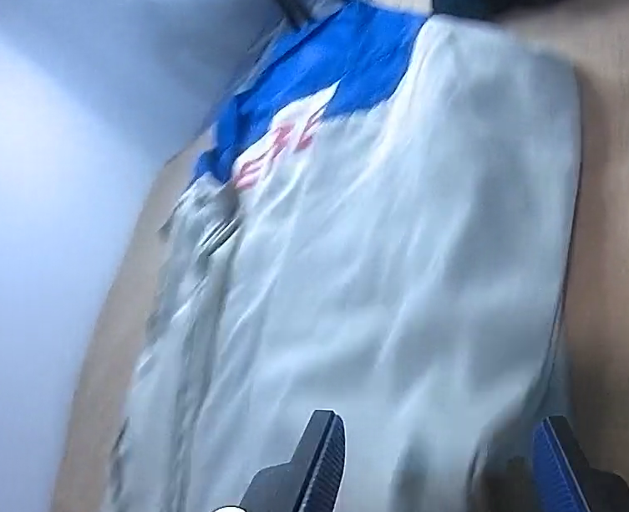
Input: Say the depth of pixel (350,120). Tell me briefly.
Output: The z-distance from the camera to pixel (350,120) is 0.417 m.
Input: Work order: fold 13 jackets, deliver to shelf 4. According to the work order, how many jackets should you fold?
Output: The work order says to fold 13 jackets.
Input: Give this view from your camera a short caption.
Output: Gripper above a white-and-blue garment
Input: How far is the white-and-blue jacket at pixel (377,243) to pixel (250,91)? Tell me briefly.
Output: The distance of the white-and-blue jacket at pixel (377,243) from pixel (250,91) is about 0.451 m.
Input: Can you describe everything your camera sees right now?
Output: A pale grey-white garment with a blue section and red lettering lies on a light brown surface. Two dark, ridged gripper fingers reach in from the bottom edge, and a pale bluish area fills the left side. The picture is somewhat blurry.
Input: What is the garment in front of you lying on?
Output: A light brown surface
